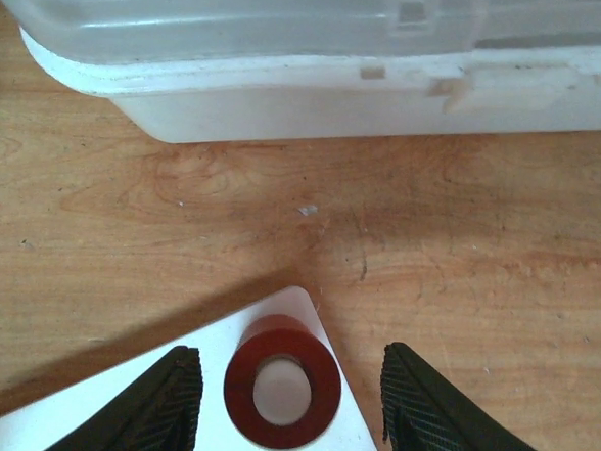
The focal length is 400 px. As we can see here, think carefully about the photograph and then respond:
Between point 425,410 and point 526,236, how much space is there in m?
0.139

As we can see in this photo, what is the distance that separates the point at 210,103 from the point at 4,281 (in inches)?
4.63

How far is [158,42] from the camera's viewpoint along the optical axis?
9.8 cm

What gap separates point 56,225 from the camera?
163mm

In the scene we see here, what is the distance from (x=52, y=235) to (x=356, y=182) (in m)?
0.131

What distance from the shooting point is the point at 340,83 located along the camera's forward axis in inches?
4.34

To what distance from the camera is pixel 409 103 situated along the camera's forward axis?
13.2 cm

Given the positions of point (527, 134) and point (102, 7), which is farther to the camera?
point (527, 134)

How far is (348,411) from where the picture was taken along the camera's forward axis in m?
0.148

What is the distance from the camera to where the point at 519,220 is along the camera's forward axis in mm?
179

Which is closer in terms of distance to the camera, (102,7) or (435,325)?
(102,7)

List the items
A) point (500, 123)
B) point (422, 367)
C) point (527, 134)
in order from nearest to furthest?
point (422, 367) → point (500, 123) → point (527, 134)

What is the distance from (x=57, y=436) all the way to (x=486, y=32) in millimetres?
188

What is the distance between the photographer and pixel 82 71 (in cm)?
10.1

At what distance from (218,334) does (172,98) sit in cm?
8.5

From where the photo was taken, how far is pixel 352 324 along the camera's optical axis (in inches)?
6.58

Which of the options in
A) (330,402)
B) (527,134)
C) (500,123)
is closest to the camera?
(330,402)

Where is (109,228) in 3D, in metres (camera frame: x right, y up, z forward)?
(-0.081, -0.001, 0.165)

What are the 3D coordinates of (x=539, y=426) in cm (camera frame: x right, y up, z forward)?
(10.0, -8.4, 16.7)

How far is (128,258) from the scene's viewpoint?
16.4 centimetres

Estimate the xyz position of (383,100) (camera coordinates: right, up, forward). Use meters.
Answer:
(0.027, 0.040, 0.128)

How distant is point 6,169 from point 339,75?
0.149 metres
